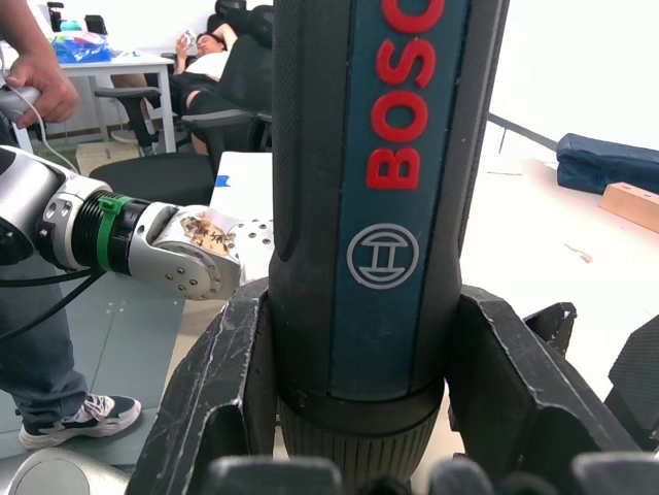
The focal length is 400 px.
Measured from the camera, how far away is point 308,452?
3.26 inches

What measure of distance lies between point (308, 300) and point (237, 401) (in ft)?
0.067

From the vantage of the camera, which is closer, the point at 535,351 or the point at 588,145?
the point at 535,351

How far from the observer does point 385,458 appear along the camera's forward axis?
80 mm

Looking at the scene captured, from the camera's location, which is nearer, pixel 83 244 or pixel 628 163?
pixel 83 244

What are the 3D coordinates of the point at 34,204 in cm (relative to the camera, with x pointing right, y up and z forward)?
(-18.4, 2.7, 24.8)

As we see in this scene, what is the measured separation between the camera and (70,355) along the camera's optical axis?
879mm

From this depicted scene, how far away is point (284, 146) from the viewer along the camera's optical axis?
0.064m

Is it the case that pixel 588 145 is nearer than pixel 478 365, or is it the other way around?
pixel 478 365

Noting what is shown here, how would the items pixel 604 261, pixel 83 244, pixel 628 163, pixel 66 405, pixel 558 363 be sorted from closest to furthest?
pixel 558 363 → pixel 83 244 → pixel 604 261 → pixel 628 163 → pixel 66 405

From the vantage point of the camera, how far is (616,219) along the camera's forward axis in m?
0.527

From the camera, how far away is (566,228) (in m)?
0.493

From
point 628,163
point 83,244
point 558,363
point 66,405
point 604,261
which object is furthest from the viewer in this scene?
point 66,405

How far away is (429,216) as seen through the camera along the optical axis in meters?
0.064

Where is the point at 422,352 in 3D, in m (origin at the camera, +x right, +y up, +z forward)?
(0.017, -0.019, 0.075)

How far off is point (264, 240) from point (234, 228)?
0.087ft

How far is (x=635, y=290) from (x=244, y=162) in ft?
1.732

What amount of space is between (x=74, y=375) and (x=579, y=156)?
108.7cm

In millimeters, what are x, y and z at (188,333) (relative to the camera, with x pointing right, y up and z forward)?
(-106, -64, 301)

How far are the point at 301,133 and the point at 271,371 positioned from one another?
0.046 meters

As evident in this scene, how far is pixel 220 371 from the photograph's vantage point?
0.061 m

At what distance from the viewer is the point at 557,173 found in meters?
0.640
